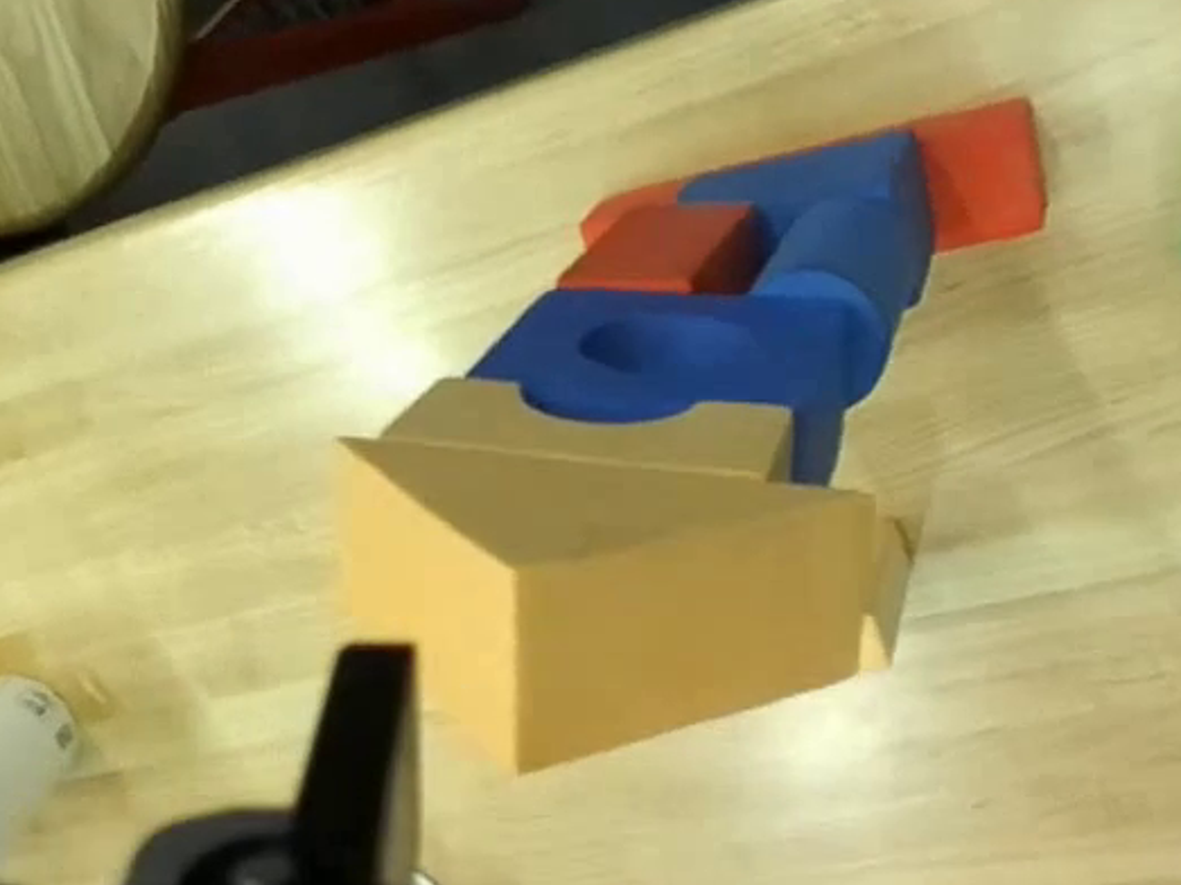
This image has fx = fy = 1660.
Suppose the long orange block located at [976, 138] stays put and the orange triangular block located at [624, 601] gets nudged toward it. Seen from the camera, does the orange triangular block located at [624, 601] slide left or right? right
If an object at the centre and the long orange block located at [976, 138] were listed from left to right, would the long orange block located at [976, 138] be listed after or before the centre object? after
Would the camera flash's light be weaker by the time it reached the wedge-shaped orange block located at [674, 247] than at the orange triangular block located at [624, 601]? yes
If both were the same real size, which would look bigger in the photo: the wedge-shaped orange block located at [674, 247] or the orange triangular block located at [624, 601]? the orange triangular block
